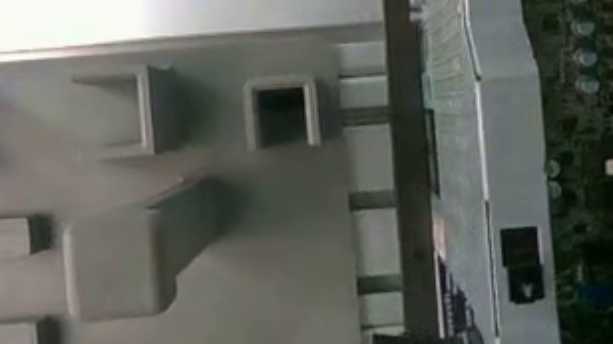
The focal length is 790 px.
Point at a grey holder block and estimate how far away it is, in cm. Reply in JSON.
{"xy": [126, 257], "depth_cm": 22.8}
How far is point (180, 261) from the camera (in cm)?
25.8
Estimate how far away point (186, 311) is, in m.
0.36
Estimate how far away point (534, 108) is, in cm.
20.6
